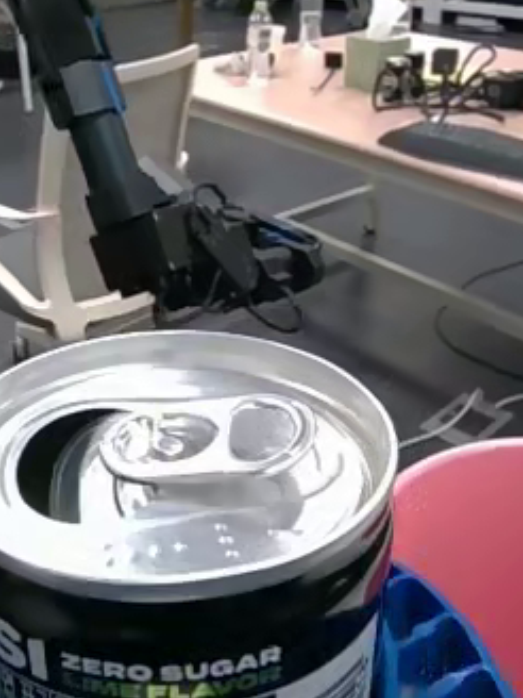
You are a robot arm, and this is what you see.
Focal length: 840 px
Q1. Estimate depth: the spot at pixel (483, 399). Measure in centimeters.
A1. 238.5

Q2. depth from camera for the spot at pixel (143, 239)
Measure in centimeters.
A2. 44.0

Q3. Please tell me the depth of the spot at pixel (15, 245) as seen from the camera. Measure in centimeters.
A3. 181.8

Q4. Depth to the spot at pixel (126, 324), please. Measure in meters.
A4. 1.897

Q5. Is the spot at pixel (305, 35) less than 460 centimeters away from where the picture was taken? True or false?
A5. True

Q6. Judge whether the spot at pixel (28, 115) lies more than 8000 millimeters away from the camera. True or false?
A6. False

